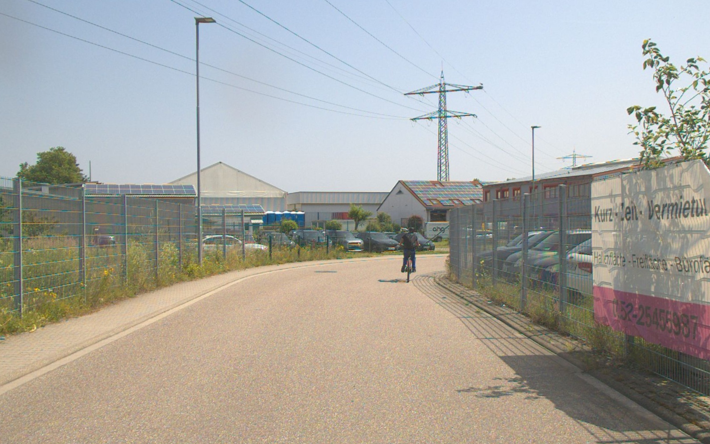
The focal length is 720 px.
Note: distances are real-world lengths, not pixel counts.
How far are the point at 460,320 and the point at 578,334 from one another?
8.40 ft

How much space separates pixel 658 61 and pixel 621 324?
289 centimetres

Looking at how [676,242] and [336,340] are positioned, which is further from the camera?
[336,340]

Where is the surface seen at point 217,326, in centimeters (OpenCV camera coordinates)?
(-211, 153, 1108)

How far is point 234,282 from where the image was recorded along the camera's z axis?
779 inches

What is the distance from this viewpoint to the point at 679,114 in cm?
704

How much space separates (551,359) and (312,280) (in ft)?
43.4

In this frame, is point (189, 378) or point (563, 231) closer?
point (189, 378)

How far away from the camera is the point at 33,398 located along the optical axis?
637 cm

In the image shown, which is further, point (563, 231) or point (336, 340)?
point (563, 231)

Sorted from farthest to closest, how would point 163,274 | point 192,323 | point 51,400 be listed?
point 163,274, point 192,323, point 51,400

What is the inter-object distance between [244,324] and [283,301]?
12.0 ft

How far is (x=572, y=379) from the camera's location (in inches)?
289

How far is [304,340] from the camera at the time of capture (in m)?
9.73

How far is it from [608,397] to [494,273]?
9033 mm

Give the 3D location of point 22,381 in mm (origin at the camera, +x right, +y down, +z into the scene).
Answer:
(-3251, 1482, 7069)

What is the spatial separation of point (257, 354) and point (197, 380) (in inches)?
63.8

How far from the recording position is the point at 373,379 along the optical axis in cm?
735

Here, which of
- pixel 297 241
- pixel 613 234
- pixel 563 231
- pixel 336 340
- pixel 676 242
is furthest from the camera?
pixel 297 241

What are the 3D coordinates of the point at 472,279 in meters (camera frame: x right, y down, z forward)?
(3.01, 1.41, 18.24)

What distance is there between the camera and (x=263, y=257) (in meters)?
29.1

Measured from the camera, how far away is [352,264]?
100.0 feet

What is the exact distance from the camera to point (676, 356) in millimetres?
7286
